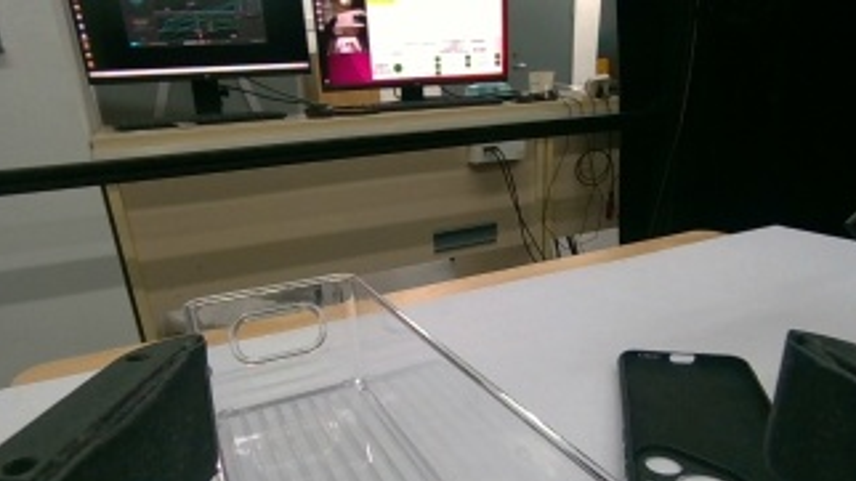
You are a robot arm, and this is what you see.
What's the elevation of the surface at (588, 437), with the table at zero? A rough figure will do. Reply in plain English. Its height is 0 cm.
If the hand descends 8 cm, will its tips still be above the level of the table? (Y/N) Y
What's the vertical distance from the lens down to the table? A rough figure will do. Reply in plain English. It's 18 cm up.
